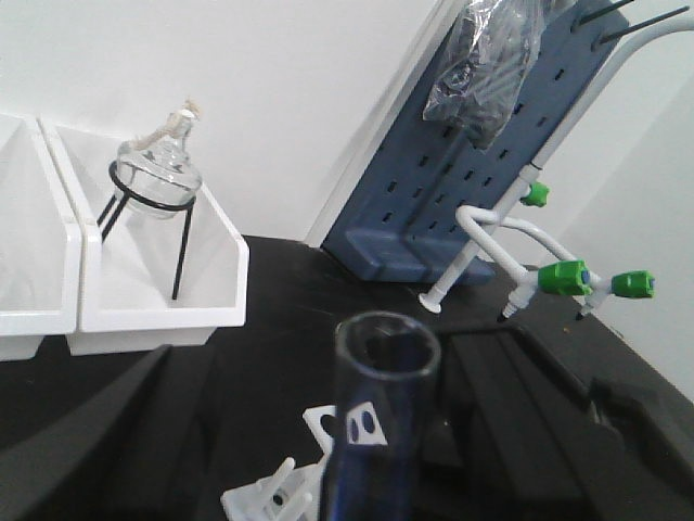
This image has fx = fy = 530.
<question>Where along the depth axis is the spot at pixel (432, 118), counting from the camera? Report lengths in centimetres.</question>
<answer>71.6</answer>
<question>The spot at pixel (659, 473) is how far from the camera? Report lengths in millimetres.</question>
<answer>181</answer>
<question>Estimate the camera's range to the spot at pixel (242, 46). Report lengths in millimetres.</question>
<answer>605</answer>
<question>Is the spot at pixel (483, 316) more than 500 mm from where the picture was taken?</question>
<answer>yes</answer>
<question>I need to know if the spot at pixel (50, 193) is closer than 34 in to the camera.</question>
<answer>yes</answer>
